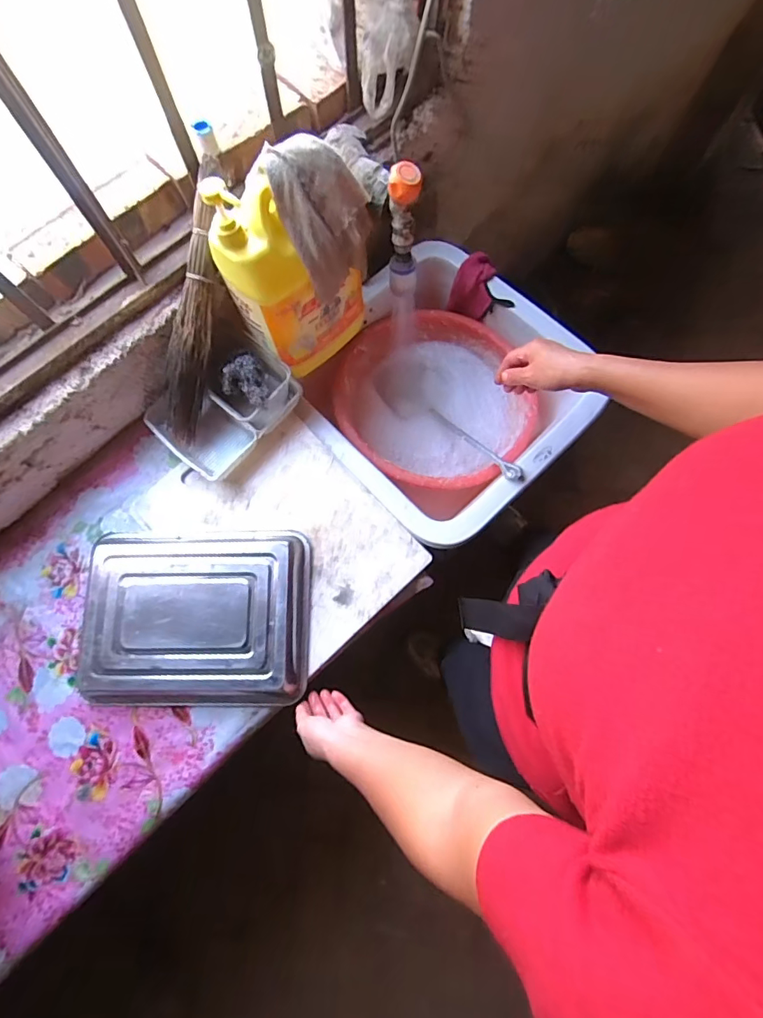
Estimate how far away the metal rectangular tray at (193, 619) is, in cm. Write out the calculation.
Edges: (82, 618), (310, 618)
True size ≈ 33.5 cm
Apparent size = 310 − 82 = 228 px
Focal length ≈ 480 px
Distance from the camera = focal length × true size / apparent size = 480 × 33.5 / 228 = 70.5 cm
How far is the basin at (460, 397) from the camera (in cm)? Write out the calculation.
Edges: (333, 403), (540, 405)
True size ≈ 38.3 cm
Apparent size = √((540 − 333)² + (405 − 403)²) = 207 px
Distance from the camera = focal length × true size / apparent size = 480 × 38.3 / 207 = 88.8 cm
